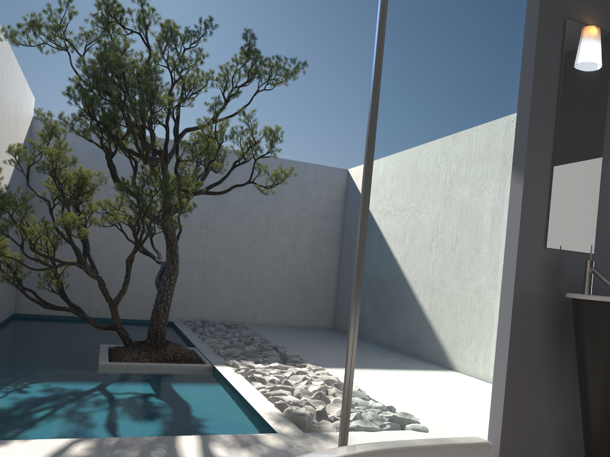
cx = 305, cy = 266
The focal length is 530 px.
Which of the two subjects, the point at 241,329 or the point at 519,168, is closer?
the point at 519,168

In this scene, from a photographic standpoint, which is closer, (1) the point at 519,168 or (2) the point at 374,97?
(2) the point at 374,97

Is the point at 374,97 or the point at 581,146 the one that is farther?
the point at 581,146

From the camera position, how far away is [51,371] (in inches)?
170

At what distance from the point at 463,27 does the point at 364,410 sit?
6.84 ft

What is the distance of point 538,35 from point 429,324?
167 cm

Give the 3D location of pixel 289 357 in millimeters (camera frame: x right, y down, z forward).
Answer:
(-159, 959, 5532)

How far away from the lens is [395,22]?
2669 millimetres

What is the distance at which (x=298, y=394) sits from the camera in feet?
13.2

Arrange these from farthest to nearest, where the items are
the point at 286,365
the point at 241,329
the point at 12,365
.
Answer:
the point at 241,329, the point at 286,365, the point at 12,365

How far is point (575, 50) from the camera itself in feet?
9.61

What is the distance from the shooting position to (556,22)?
2889 millimetres

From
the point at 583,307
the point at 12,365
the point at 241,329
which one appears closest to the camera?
the point at 583,307

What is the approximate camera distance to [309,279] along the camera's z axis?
883 centimetres

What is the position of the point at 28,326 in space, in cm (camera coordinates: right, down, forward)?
(-343, 75, 654)

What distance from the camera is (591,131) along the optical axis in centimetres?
299

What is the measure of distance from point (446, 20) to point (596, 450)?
2.29m

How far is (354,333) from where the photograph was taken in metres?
2.62

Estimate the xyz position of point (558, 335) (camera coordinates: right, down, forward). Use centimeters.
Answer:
(142, 39, 296)

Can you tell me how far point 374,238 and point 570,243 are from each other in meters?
1.18

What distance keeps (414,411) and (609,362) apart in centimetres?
95

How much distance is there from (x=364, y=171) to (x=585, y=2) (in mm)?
1667

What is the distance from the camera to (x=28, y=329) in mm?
6310
